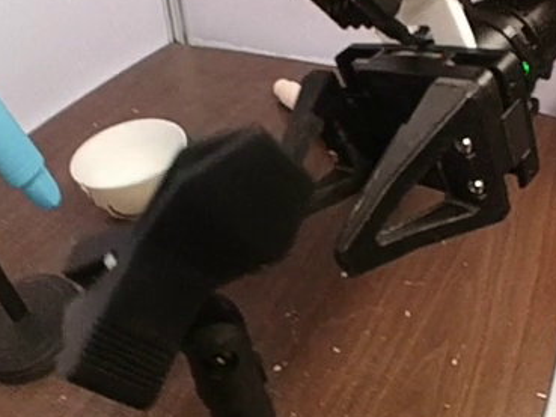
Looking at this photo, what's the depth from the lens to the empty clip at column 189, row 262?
Approx. 12.6 cm
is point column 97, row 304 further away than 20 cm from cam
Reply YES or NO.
NO
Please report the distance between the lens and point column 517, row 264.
Approx. 39.9 cm
